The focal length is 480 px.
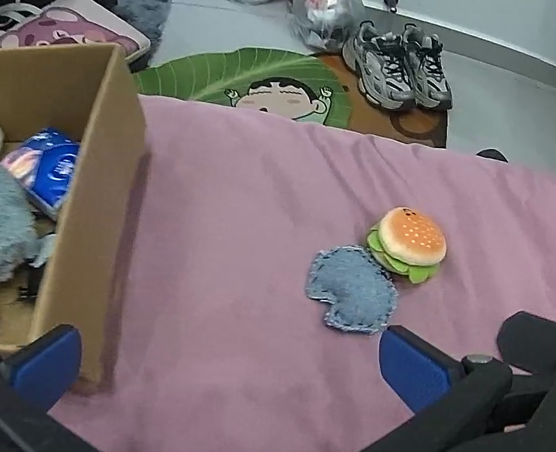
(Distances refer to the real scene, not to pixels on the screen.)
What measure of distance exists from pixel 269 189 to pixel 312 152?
5.1cm

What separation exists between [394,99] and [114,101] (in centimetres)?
89.1

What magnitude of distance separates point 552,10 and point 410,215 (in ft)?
4.008

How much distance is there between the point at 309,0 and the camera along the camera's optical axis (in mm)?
1123

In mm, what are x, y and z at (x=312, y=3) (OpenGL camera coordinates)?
(97, 558, -1110)

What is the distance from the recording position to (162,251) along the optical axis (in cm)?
31.4

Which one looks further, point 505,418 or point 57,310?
point 57,310

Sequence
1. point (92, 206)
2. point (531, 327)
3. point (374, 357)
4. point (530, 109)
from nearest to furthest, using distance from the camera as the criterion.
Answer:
point (531, 327)
point (92, 206)
point (374, 357)
point (530, 109)

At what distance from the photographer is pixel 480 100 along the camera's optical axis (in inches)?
47.03

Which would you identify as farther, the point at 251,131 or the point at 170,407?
the point at 251,131

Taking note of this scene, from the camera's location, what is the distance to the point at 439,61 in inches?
42.58

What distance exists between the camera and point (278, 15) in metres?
1.234

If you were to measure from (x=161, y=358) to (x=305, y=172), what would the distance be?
0.175m

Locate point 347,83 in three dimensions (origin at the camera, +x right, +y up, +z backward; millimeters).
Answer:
(173, 345, -1116)

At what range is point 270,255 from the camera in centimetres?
32.3

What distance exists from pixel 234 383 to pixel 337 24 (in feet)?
3.299

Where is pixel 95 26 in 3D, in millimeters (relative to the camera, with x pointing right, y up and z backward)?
(-412, 461, -972)

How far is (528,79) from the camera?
1.301m

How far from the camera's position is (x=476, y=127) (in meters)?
1.131

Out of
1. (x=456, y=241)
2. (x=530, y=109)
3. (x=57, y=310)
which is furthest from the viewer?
(x=530, y=109)

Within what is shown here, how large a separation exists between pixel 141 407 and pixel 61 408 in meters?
0.049

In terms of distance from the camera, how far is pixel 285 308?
0.304 m

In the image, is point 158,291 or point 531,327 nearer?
point 531,327
